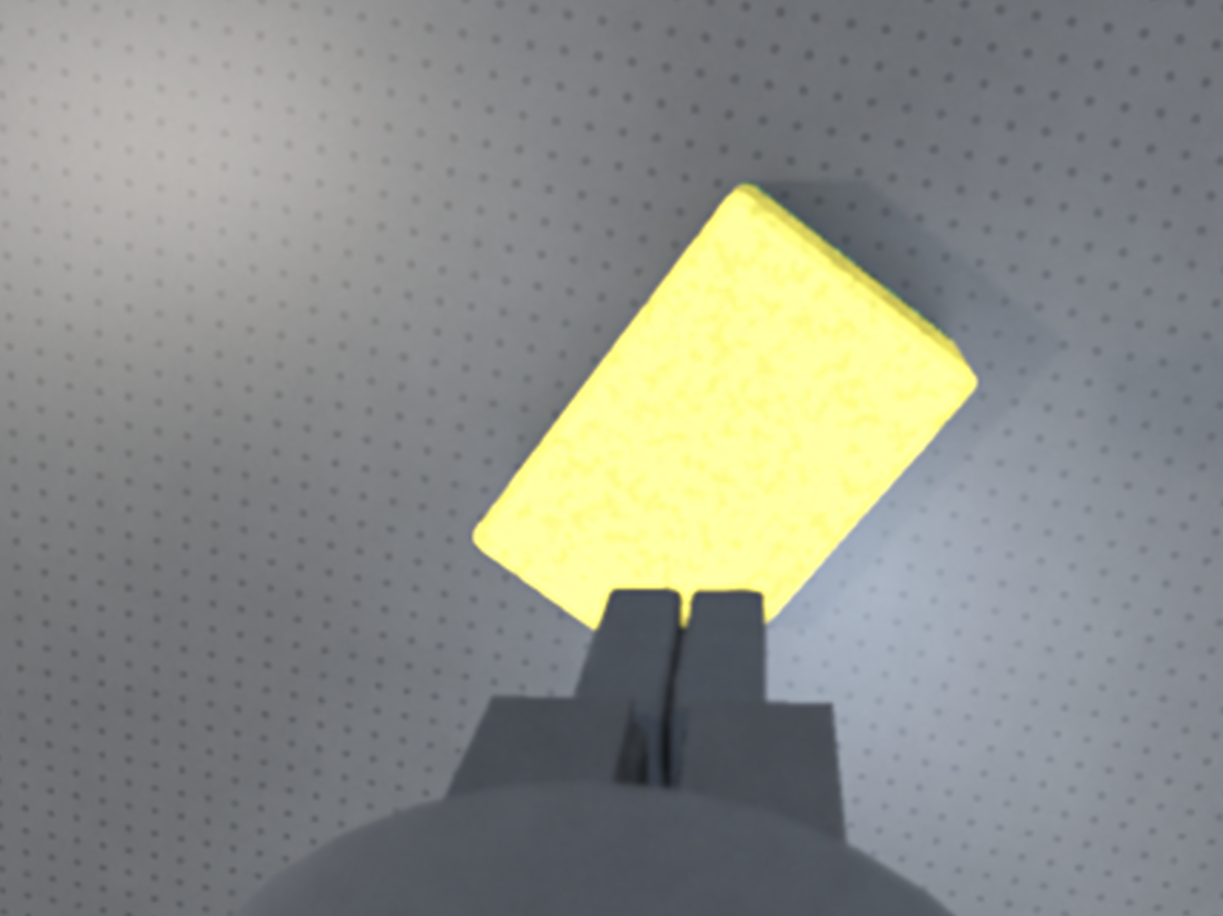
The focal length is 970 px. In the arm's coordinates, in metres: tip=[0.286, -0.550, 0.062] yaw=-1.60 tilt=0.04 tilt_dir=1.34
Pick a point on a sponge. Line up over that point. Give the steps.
Sponge: pixel (732, 422)
Going straight down, the gripper lands at: (737, 439)
Gap right in the picture ≈ -0.001 m
Gap up in the picture ≈ 0.004 m
Picture right, in the arm's axes = (cos(yaw), sin(yaw)) = (cos(-1.60), sin(-1.60)) = (-0.029, -1.000)
Picture up, in the arm's axes = (-sin(yaw), cos(yaw)) = (1.000, -0.029)
Move = gap right * picture right + gap up * picture up = -0.001 * (-0.029, -1.000) + 0.004 * (1.000, -0.029) = (0.004, 0.001) m
Target = tip + move = (0.286, -0.550) + (0.004, 0.001) = (0.290, -0.549) m
Length of the move = sqrt(0.004^2 + 0.001^2) = 0.004 m
Lined up already (within 0.02 m)? 0.004 < 0.02, so yes
